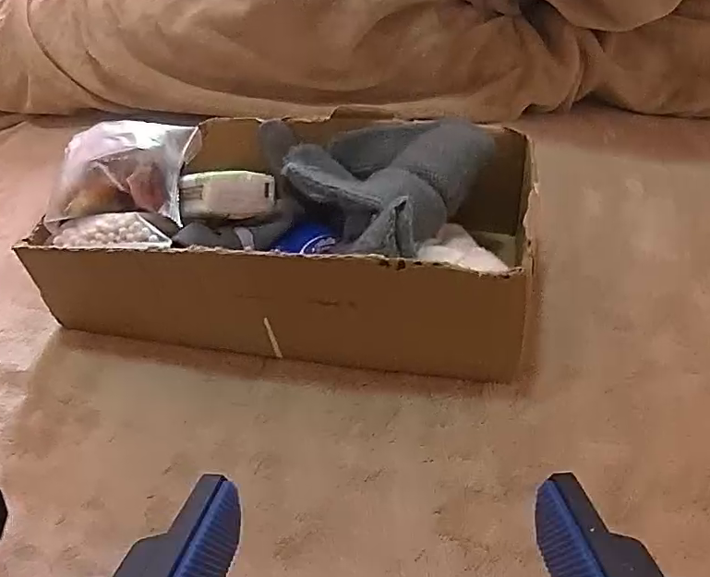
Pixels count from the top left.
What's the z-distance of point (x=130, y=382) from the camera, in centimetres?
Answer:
Its depth is about 27.5cm.
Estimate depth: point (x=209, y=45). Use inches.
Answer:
18.5in from the camera.
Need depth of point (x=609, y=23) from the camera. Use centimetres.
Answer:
39.2cm from the camera.
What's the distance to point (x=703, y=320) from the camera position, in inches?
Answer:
Somewhere near 10.1in.
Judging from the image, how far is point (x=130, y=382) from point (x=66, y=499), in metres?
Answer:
0.070m
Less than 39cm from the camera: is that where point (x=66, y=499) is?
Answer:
yep
